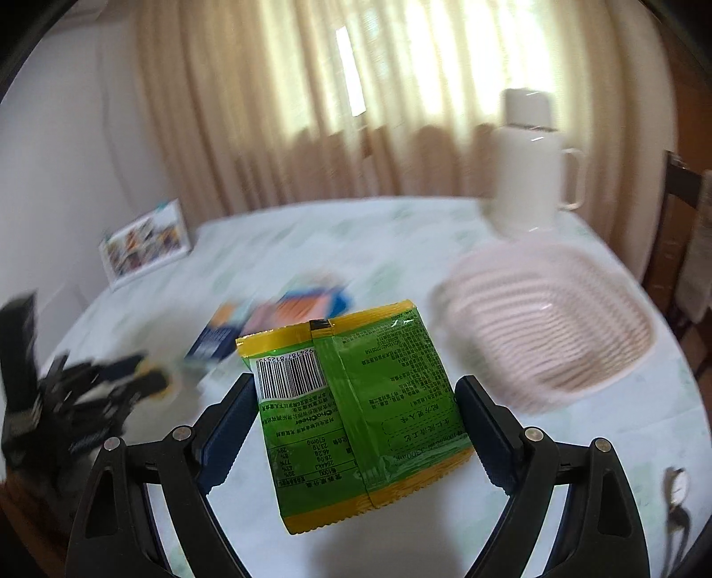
Query: depth of the spot at pixel (138, 423) relative to the spot at pixel (160, 379), how much more
(Unit: centimeters)
Result: 4.1 cm
Query: Give the 3D distance separating the spot at pixel (387, 508) and the spot at pixel (575, 278). (Unit: centimeters)
Result: 26.9 cm
Query: Does the spot at pixel (349, 438) lie beyond 6 cm of the camera?
Result: yes
Query: Find the depth of the spot at pixel (409, 223). (Unit: centimeters)
Result: 47.1 cm
Query: Tell me how far it is between the spot at pixel (466, 482) and the spot at pixel (138, 423). (Unit: centimeters)
Result: 32.5 cm
Query: Distance of the spot at pixel (387, 508) from the lens? (Unit: centimeters)
Result: 14.0 cm
